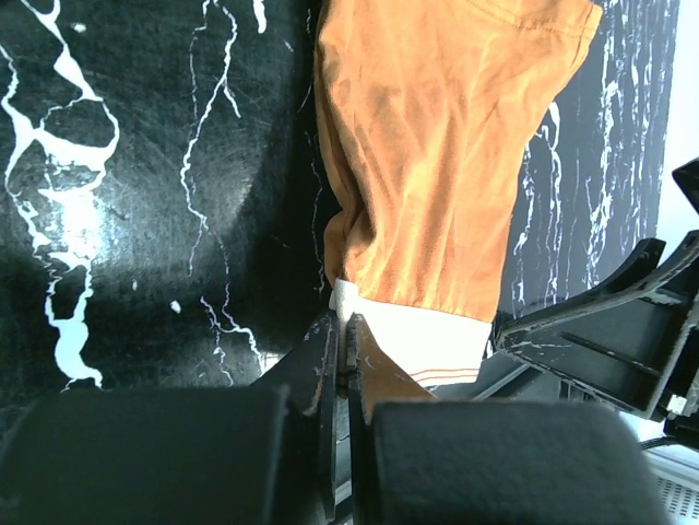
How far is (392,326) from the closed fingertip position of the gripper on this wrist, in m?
0.043

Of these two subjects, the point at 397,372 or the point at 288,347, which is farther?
the point at 288,347

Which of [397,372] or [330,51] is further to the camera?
[330,51]

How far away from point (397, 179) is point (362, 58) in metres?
0.051

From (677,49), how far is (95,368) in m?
0.774

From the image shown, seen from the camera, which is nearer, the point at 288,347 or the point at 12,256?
the point at 12,256

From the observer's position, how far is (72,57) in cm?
11.3

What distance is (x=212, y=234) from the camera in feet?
0.481

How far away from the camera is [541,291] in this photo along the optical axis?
0.347 metres

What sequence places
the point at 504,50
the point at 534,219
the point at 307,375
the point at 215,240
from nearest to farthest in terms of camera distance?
the point at 307,375
the point at 215,240
the point at 504,50
the point at 534,219

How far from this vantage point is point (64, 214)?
0.116 meters

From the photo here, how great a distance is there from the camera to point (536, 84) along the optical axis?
0.227 m

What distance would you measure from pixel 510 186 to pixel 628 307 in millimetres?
94

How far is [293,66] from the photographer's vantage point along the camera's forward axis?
0.529 ft

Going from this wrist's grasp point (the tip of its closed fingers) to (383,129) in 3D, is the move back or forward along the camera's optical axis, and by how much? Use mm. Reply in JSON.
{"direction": "forward", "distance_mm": 31}

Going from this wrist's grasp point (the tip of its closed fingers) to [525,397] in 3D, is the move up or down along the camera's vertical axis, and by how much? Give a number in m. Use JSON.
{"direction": "down", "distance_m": 0.086}

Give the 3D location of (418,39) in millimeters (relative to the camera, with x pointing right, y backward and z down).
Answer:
(31, -192, -103)

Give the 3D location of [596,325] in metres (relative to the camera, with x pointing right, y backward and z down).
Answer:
(0.140, -0.241, 0.034)

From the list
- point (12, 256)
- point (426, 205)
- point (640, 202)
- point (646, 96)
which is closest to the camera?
point (12, 256)

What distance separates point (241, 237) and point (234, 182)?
20 millimetres

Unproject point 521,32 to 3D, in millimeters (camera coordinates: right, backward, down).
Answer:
(90, -222, -123)

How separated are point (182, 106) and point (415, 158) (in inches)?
3.81

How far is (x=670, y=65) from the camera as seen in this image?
567 millimetres

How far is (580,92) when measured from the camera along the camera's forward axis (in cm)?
35.9

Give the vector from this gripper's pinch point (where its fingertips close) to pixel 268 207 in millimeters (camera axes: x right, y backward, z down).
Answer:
(-29, -12, -42)

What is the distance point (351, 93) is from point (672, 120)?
0.650 metres

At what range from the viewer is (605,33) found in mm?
386
